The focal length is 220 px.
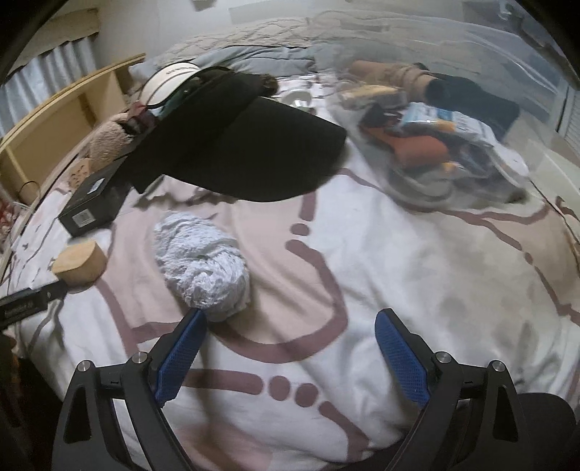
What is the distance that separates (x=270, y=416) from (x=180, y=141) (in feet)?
0.697

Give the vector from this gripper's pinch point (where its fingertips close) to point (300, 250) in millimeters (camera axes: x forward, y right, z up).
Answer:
(17, 5, 36)

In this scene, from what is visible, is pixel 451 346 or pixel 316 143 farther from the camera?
pixel 316 143

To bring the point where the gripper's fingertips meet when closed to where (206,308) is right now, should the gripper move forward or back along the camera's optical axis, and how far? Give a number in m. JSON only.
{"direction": "back", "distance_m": 0.020}

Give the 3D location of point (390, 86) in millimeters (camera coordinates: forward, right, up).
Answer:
(192, 116, 191)

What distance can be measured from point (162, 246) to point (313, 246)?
0.097 meters

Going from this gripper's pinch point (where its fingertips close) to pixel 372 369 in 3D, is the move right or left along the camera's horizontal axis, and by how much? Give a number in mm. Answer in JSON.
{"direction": "right", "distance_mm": 39}

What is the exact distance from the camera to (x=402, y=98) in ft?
0.620

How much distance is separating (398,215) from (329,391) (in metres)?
0.131

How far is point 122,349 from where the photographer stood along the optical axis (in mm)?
109

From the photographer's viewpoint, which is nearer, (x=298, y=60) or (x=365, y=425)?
(x=365, y=425)

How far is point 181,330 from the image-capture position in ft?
0.290

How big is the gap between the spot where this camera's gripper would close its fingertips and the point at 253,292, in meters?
0.027

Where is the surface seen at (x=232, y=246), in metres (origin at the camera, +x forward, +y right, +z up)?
(0.128, -0.035, 0.002)

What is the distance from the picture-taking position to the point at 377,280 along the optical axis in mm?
125

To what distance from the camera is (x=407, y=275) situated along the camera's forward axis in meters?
0.123

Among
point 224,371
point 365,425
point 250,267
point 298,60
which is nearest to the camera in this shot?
point 365,425

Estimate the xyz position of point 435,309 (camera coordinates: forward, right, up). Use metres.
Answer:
(0.107, 0.083, -0.035)

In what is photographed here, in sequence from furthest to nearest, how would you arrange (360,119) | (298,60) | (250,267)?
(298,60)
(360,119)
(250,267)

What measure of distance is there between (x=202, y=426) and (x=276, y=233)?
13.5 cm

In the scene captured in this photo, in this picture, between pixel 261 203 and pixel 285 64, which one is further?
pixel 285 64

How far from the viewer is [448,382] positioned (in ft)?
0.172

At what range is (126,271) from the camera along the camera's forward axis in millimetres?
152

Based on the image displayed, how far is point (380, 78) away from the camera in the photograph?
0.707ft

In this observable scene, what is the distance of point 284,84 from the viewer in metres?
0.412

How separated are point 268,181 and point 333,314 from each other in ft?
0.397

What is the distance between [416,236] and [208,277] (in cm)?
13.7
